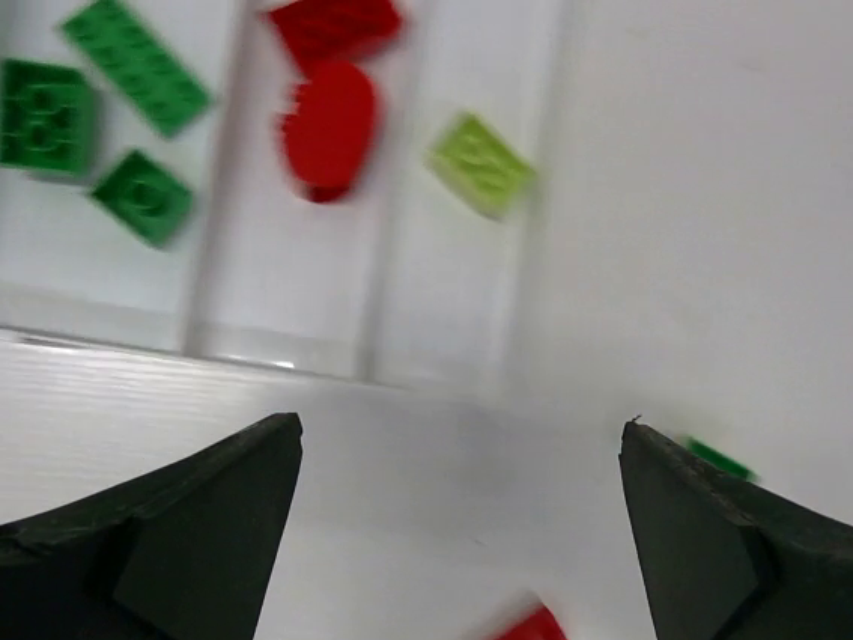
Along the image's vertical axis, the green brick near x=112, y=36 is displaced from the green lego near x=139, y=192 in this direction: up.
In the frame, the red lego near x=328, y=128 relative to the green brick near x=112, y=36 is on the right.
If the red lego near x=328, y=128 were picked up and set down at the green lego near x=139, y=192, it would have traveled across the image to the left.
